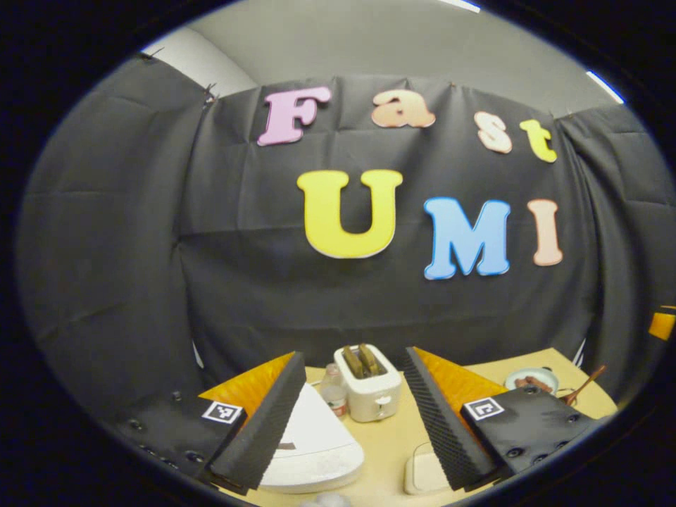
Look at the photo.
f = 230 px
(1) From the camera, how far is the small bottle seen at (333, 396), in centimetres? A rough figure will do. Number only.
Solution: 46
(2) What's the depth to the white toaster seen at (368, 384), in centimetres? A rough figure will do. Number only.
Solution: 47
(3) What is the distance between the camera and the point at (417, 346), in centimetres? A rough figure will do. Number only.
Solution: 78
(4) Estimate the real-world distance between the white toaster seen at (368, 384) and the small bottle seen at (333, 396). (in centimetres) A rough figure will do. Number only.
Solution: 10
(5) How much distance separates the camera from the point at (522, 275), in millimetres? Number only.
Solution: 701
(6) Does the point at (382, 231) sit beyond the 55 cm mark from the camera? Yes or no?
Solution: yes
